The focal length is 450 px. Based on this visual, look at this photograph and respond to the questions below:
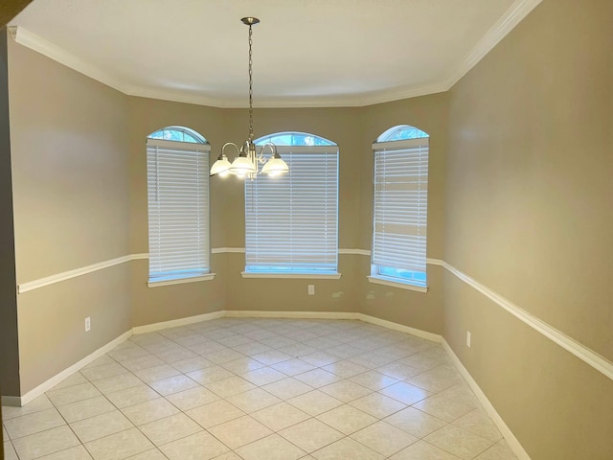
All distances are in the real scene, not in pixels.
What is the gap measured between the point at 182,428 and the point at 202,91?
3.39m

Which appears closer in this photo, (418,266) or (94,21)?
(94,21)

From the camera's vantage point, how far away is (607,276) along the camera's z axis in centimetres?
173

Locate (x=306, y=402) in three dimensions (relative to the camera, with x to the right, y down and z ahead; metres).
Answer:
(0.00, 1.27, 3.33)

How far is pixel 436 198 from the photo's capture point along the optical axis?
4.67 m

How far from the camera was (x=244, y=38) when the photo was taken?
3316 millimetres

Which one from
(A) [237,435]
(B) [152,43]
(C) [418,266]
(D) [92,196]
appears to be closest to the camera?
(A) [237,435]

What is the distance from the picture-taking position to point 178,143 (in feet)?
16.8

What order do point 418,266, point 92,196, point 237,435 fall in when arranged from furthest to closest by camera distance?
1. point 418,266
2. point 92,196
3. point 237,435

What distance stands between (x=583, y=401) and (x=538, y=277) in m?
0.65

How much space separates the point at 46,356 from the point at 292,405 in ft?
6.37

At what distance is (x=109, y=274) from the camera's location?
444 cm

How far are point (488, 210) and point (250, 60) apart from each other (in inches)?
83.2

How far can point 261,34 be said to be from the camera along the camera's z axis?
10.6ft

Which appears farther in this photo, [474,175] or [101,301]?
[101,301]

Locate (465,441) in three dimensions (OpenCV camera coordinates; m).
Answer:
(0.98, 1.30, 2.81)

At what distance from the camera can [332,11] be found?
284cm

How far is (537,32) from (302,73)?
7.34 ft

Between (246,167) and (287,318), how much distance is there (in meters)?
3.10

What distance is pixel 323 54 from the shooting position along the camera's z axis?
3654 mm

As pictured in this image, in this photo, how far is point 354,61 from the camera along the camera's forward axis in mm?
3857

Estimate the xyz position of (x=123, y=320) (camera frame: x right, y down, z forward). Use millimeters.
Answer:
(-1904, 940, 4723)

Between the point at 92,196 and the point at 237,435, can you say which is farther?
the point at 92,196
